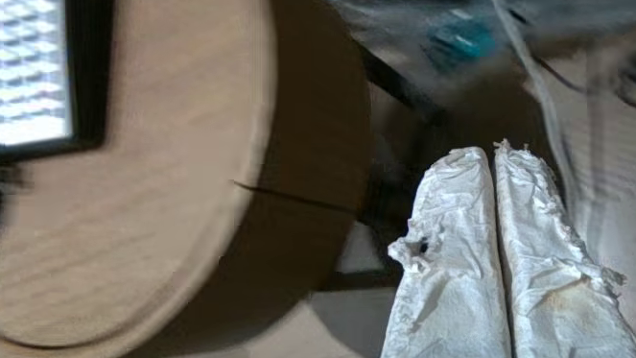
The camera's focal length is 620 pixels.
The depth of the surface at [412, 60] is 87 cm.
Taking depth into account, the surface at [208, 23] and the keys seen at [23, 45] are 14 cm apart.
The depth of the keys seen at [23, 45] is 49 cm.
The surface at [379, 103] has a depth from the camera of 104 cm.
